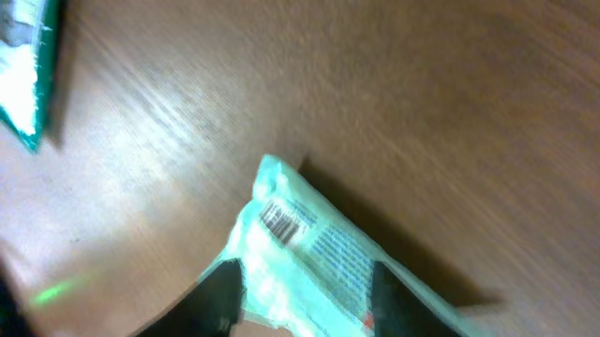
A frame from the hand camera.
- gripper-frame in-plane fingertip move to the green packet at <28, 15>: Left: 20.1 cm; up: 8.1 cm.
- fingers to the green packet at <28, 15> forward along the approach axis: 17.8 cm.
